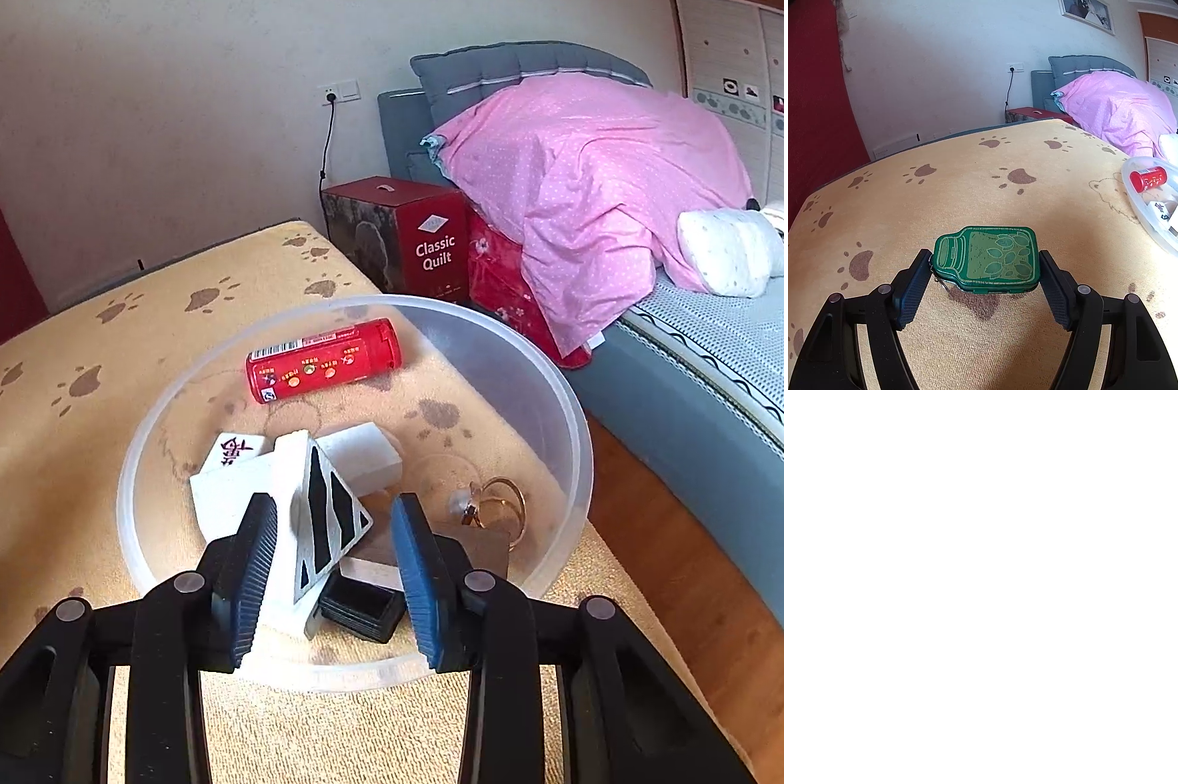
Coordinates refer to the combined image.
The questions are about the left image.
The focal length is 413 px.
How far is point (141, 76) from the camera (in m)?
1.01
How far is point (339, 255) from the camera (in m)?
0.41
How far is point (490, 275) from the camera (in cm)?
121.8
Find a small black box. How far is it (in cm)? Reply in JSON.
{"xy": [362, 608], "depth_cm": 13.1}
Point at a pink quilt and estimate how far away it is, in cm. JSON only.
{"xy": [589, 195], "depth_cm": 75.8}
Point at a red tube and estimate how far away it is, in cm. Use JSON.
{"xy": [325, 362], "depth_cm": 23.5}
